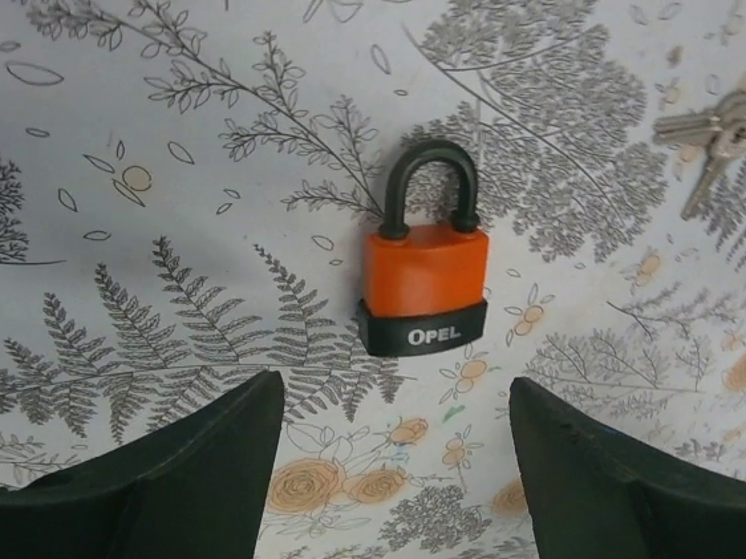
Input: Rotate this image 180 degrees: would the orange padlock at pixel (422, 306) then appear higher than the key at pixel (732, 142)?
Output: Yes
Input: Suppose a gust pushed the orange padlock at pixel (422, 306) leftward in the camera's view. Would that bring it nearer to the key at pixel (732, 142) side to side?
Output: No
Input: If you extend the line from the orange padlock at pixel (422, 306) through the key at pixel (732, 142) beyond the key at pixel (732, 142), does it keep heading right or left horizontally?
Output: Right
